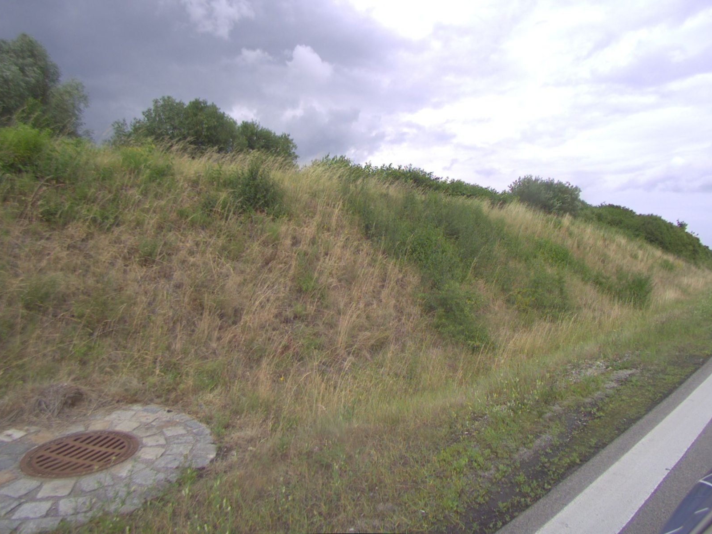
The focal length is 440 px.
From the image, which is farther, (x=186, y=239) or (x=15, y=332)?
(x=186, y=239)

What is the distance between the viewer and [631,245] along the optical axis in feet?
111

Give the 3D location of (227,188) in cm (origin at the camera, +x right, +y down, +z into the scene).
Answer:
(-276, -164, 949)

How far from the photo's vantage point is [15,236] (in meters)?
6.13

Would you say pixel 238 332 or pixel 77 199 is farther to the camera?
pixel 77 199

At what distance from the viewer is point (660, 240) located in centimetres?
4892

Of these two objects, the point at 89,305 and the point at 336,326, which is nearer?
the point at 89,305

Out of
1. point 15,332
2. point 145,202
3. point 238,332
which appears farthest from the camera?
point 145,202

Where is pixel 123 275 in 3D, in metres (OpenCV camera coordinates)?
(-3.35, 0.12, 6.37)

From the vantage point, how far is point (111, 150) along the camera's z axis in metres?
9.41

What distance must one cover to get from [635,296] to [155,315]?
1741cm

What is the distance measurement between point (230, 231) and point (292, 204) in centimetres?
201

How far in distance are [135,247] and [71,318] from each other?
173cm

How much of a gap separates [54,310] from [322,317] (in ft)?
12.6

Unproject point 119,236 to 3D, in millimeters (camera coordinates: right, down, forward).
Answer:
(-3759, -476, 7058)

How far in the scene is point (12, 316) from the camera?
5.10 metres

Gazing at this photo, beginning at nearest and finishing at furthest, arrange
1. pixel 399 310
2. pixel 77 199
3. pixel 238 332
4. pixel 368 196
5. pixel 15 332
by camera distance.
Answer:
pixel 15 332, pixel 238 332, pixel 77 199, pixel 399 310, pixel 368 196

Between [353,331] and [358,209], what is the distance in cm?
531

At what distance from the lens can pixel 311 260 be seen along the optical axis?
8848 millimetres

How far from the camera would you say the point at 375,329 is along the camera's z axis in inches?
315

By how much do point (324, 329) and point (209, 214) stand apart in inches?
135

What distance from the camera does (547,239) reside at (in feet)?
62.2

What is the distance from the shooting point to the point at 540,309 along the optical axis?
12.0 metres
